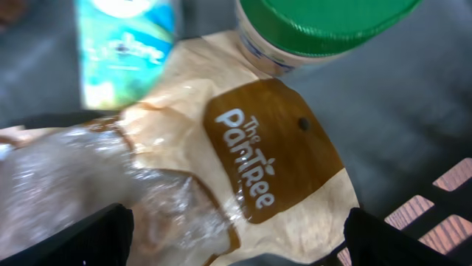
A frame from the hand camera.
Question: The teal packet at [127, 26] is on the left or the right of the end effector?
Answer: left

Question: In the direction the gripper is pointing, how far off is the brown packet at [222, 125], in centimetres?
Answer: 4.4

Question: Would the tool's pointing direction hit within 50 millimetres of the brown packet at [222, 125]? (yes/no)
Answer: yes

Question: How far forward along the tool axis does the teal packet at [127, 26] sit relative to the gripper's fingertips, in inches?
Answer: 2.5

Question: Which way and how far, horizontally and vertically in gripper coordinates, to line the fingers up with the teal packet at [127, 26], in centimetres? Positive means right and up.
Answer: [-5.6, 6.8]

